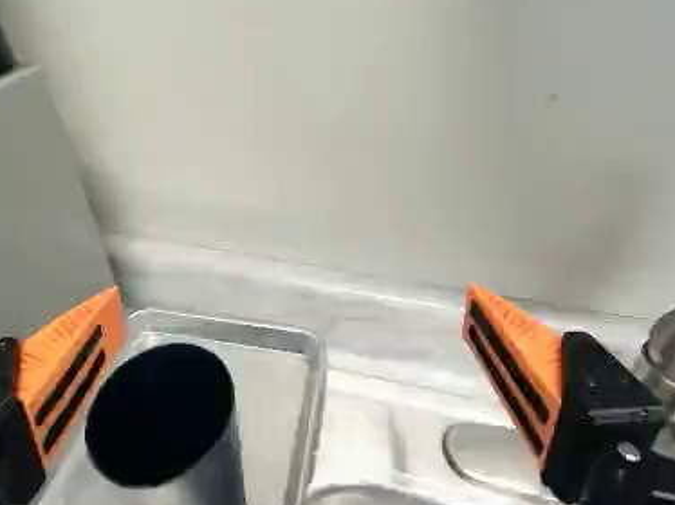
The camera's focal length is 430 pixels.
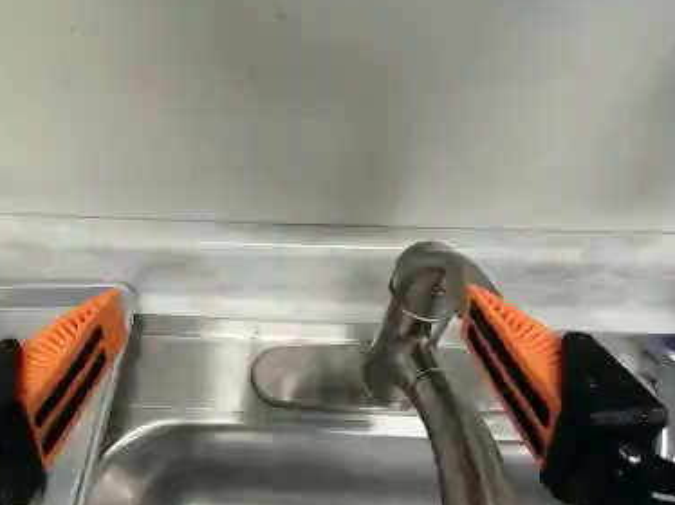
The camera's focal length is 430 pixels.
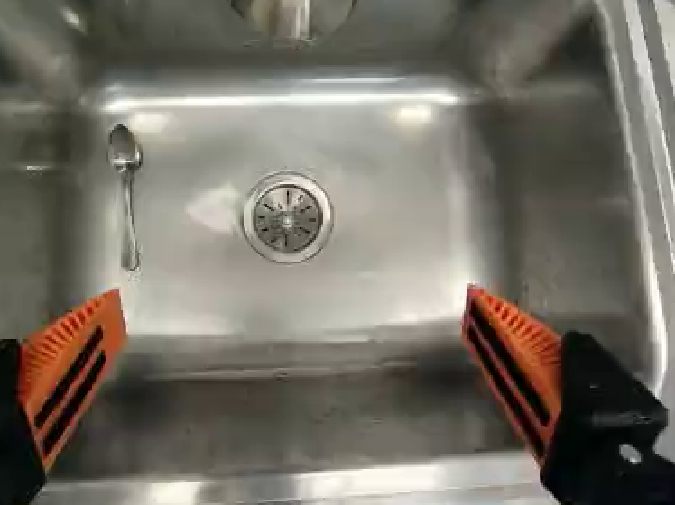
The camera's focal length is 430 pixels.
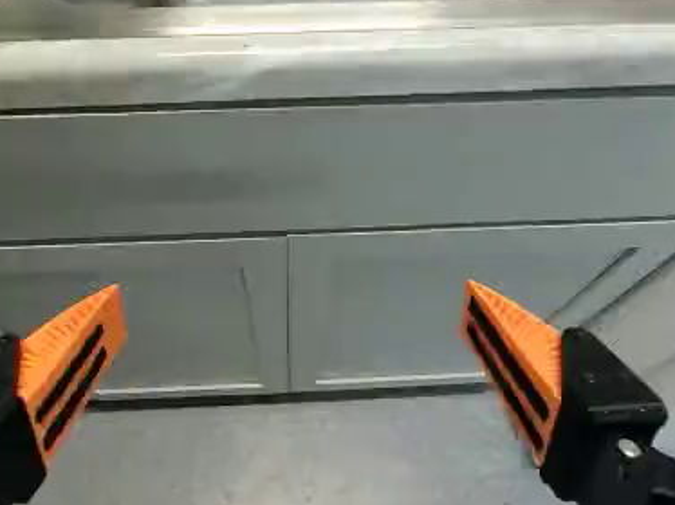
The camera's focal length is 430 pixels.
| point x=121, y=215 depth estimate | 14.9 inches |
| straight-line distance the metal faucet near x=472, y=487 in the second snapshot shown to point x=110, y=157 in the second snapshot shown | 13.0 inches |
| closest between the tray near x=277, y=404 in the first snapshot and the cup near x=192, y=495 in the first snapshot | the cup |
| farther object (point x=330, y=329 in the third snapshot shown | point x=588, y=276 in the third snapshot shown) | point x=330, y=329 in the third snapshot shown |
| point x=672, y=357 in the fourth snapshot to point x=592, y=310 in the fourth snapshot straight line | 4.5 inches |
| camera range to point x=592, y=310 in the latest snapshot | 28.0 inches |
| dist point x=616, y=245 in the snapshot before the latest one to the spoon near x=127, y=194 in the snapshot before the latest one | 19.9 inches |
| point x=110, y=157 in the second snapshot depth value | 13.2 inches |
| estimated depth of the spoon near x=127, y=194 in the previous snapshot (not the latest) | 19.7 inches |
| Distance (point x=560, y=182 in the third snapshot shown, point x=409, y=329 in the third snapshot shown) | 9.2 inches |
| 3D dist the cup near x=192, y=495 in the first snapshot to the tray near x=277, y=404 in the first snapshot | 7.6 inches |
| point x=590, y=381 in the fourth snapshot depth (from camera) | 5.0 inches |
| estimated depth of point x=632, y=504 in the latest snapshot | 4.2 inches |
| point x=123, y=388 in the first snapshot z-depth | 11.1 inches |
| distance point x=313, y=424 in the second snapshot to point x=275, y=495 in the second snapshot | 6.9 inches |
